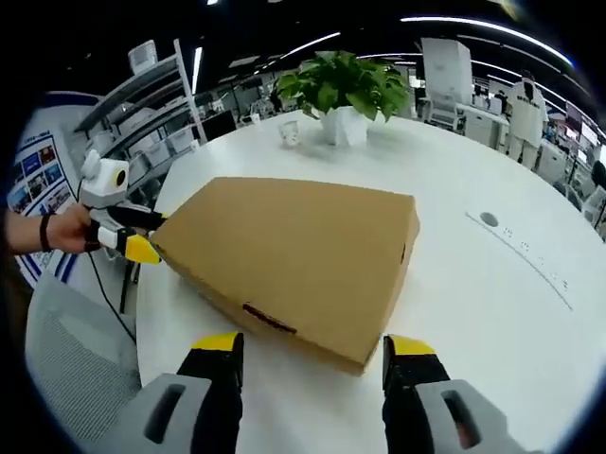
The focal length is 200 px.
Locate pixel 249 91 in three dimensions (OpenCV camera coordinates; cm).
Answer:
(-190.0, -456.6, 443.8)

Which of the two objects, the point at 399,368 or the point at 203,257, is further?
the point at 203,257

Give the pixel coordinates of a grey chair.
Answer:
(66, 350)

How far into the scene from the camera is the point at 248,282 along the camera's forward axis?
5.12 inches

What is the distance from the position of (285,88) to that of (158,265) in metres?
0.562

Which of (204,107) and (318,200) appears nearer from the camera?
(318,200)

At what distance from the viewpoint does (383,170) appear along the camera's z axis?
0.404 meters

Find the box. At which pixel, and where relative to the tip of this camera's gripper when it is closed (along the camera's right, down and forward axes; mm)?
(294,250), offset (-25, -51, 17)

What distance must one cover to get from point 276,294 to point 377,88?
548 mm

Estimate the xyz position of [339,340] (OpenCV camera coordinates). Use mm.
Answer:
(13, 49, 94)

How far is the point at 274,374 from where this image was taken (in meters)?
0.161

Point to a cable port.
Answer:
(488, 219)

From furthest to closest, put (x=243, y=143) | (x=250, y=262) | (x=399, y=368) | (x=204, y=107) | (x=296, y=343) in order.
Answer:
1. (x=204, y=107)
2. (x=243, y=143)
3. (x=250, y=262)
4. (x=296, y=343)
5. (x=399, y=368)

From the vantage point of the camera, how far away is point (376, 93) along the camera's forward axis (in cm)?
39.8

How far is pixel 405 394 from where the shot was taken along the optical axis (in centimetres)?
5.0

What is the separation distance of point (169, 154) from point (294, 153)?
1899mm

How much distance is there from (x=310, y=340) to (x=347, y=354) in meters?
0.021

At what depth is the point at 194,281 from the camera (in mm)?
160

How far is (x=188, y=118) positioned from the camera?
132.55 inches

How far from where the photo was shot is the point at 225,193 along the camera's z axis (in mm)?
234

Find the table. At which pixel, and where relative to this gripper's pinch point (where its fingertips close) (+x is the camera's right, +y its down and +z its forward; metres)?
(473, 284), offset (0.186, -0.006, 0.057)
